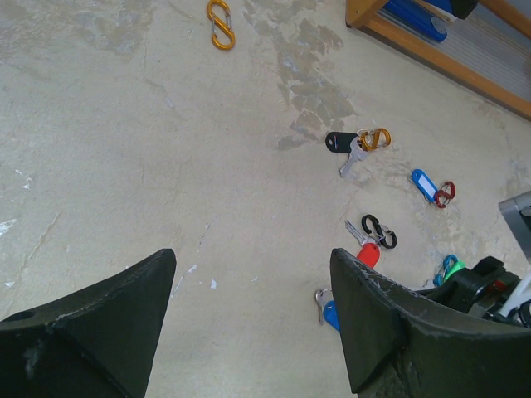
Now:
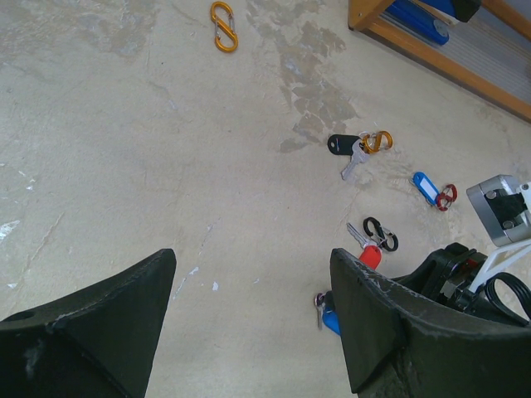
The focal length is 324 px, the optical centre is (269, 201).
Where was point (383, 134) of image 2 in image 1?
[381, 132]
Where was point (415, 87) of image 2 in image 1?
[413, 84]
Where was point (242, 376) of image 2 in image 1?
[241, 374]
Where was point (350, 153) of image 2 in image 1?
[348, 151]
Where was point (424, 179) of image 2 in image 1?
[422, 176]
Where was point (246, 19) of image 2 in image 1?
[243, 17]
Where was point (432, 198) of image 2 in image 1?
[431, 195]
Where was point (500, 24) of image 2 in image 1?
[498, 21]
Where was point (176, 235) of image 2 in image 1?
[173, 233]
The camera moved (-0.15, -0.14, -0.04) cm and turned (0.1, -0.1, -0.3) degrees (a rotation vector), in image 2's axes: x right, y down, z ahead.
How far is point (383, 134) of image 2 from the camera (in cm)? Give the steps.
Match in image 1: (381, 132)
Lens distortion: small
Corrected for the turn = (381, 132) rotated by (-0.1, 0.1, 0.3) degrees = (382, 133)
Parallax in x = 382 − 383 = -1 px, too small to triangulate
Depth ≈ 38.3 cm
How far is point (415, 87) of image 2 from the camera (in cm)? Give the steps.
Match in image 1: (413, 84)
Lens distortion: small
Corrected for the turn = (413, 84) rotated by (-0.1, 0.1, 0.3) degrees = (414, 85)
Parallax in y = 85 − 87 = -2 px, too small to triangulate
Depth ≈ 42.8 cm
